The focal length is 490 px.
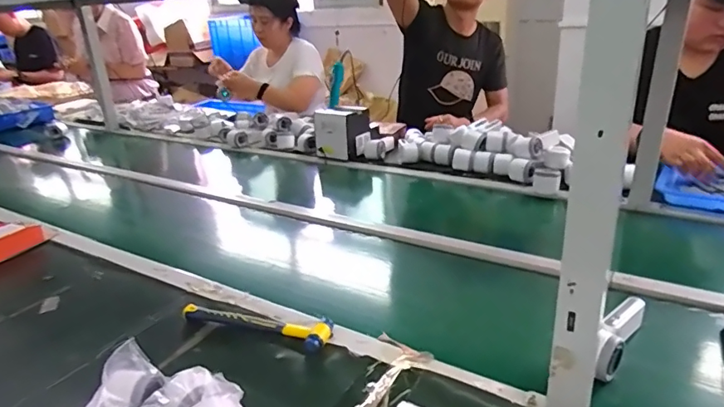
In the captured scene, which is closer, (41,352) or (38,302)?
(41,352)

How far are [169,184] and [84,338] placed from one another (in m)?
0.813

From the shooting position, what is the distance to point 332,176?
5.029 ft

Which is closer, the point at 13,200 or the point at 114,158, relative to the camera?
the point at 13,200

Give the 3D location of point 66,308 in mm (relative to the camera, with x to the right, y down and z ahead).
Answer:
(-504, 179, 829)

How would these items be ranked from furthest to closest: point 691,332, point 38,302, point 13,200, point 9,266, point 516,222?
point 13,200, point 516,222, point 9,266, point 38,302, point 691,332

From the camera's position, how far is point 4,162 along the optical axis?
191.2 centimetres

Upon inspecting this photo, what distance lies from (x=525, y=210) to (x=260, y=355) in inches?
32.60

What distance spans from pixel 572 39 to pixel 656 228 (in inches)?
28.85

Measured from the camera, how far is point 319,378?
641 mm

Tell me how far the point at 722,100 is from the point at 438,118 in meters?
0.804

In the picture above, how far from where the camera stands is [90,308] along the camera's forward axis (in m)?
0.835

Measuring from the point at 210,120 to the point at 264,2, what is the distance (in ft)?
1.580

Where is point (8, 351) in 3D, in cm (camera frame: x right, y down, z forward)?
(-53.5, 22.4, 73.5)

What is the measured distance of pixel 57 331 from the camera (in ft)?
2.580

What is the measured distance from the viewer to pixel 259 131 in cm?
174.1

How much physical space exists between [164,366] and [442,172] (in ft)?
2.914

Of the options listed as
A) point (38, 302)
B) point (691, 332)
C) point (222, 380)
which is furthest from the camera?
point (38, 302)

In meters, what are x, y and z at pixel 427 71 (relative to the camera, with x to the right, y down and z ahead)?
(0.230, -0.463, 1.711)

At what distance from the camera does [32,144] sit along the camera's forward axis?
2.031 meters

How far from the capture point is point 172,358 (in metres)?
0.695

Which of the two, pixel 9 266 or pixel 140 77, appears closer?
pixel 9 266

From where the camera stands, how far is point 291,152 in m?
1.614
